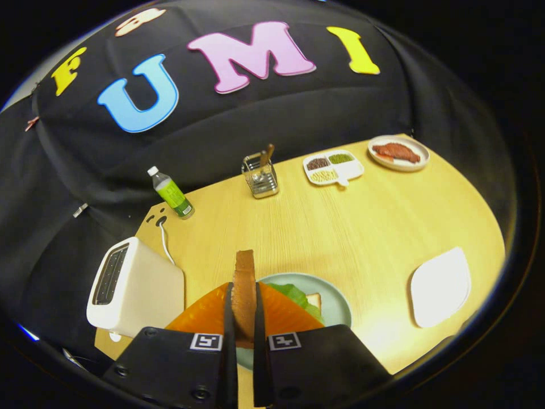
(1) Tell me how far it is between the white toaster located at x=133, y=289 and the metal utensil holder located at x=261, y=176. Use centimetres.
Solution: 39.9 centimetres
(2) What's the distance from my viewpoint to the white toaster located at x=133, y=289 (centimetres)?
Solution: 18.1 centimetres
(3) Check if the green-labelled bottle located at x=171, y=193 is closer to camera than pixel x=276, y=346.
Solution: no
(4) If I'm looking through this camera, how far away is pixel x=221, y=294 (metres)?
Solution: 0.114 metres
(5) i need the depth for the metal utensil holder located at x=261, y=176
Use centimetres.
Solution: 46.9 centimetres
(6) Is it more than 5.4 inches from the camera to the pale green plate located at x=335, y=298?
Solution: yes
